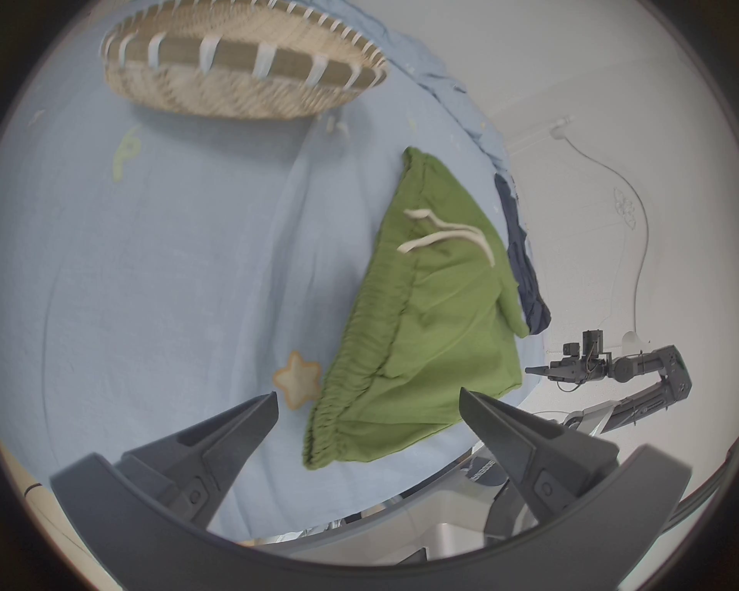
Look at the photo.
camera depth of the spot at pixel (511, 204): 58.4 centimetres.
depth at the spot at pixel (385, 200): 20.7 centimetres.
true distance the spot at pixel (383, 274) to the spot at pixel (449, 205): 20.4 centimetres.
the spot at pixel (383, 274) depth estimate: 14.0 centimetres.
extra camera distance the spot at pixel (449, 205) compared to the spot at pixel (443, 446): 6.2 centimetres.
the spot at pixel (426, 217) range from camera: 19.9 centimetres.
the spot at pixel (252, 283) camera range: 11.7 centimetres.
